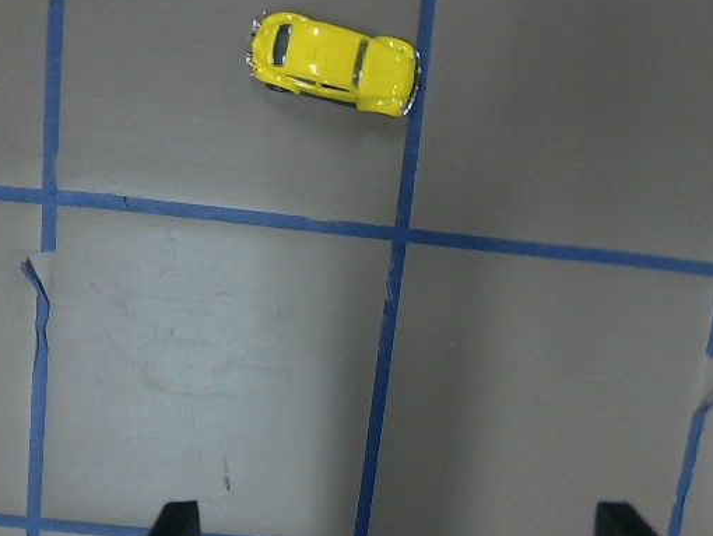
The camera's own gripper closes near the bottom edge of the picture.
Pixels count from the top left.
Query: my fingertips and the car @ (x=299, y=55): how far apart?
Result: About 31.7 centimeters from the car @ (x=299, y=55).
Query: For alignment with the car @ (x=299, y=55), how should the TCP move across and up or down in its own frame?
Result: It's 4.1 centimeters to the left and 17.2 centimeters up in the gripper's frame.
